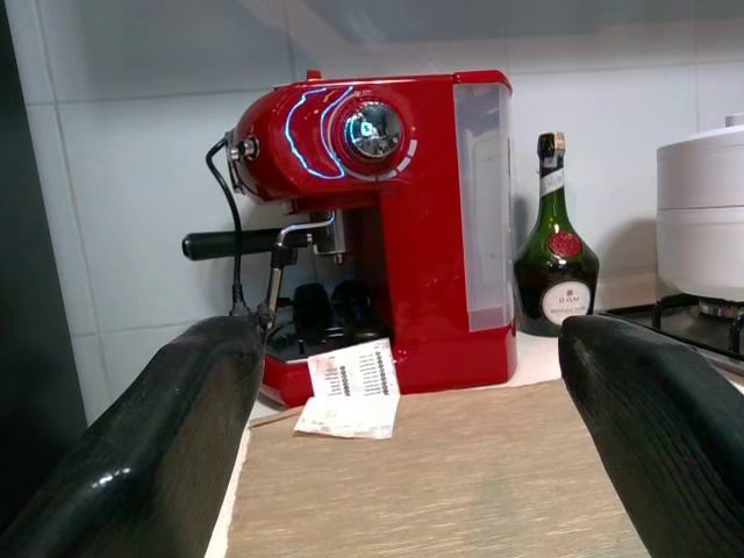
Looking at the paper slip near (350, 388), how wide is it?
0.075 m
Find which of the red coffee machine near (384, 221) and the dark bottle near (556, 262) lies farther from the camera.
the dark bottle
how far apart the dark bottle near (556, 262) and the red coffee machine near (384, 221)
0.244 m
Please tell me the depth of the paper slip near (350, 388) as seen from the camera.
0.398 m
